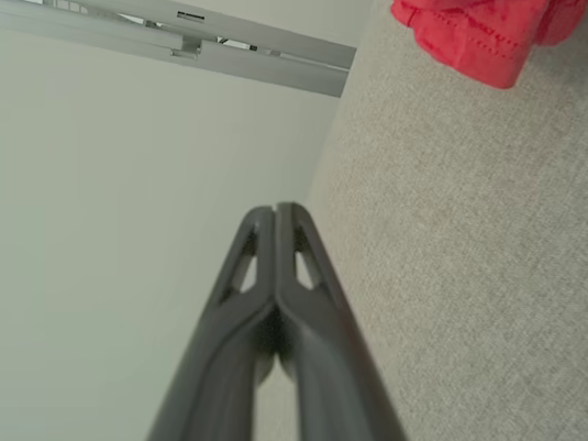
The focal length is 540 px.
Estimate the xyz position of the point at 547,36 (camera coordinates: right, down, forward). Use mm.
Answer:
(84, -60, 180)

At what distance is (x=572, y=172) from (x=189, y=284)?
2.501 ft

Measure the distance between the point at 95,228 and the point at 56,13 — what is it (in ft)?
1.021

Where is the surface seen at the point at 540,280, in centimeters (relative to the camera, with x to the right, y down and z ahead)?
(8.8, 2.2, 20.4)

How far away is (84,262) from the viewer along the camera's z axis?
820mm

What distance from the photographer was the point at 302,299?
0.082 m

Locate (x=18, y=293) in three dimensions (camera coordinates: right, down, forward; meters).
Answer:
(-0.424, 0.113, 0.823)

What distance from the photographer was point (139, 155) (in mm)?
735

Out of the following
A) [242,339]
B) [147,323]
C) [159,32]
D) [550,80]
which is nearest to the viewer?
[242,339]

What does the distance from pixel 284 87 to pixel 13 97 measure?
1.145 ft

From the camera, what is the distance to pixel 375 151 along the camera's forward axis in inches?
13.63

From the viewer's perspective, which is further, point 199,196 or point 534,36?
point 199,196

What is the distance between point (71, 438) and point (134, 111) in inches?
27.37

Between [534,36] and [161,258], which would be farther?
[161,258]

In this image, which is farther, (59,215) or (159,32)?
(59,215)

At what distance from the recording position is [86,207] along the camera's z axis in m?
0.762

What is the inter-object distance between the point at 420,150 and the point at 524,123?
76mm

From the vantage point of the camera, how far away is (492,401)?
218 mm

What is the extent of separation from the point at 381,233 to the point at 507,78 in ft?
0.476

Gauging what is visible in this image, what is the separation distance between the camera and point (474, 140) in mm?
250

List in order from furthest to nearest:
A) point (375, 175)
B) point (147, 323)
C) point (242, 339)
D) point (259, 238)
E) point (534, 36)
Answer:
point (147, 323), point (375, 175), point (534, 36), point (259, 238), point (242, 339)

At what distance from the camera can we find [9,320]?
33.37 inches

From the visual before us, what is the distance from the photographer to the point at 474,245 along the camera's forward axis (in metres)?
0.240
